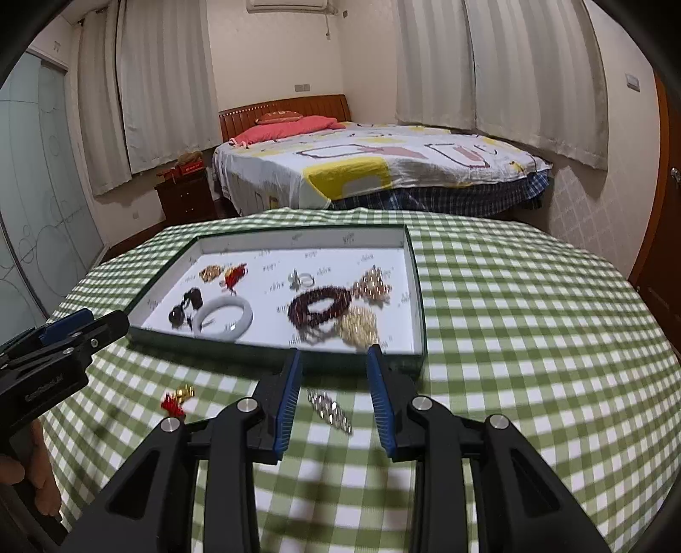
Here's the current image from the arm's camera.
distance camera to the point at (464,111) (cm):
124
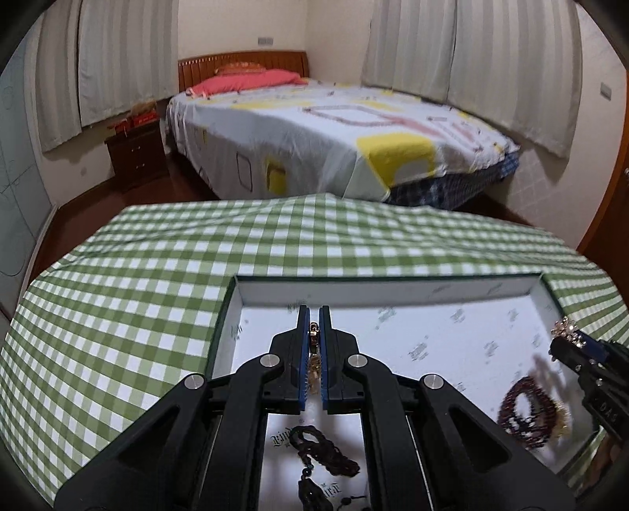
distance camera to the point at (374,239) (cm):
28
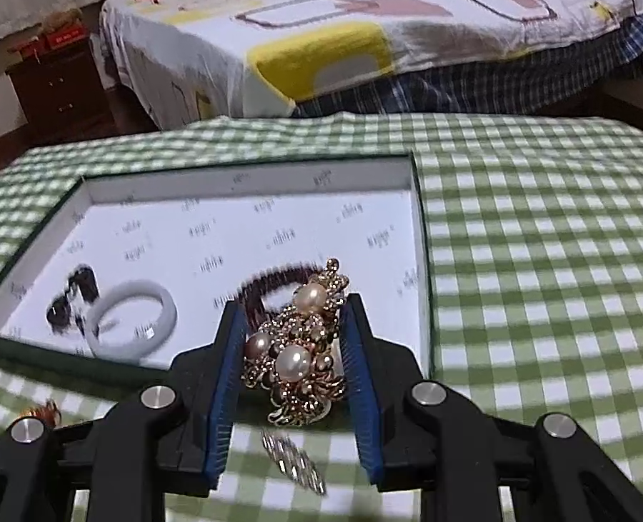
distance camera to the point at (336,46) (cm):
56
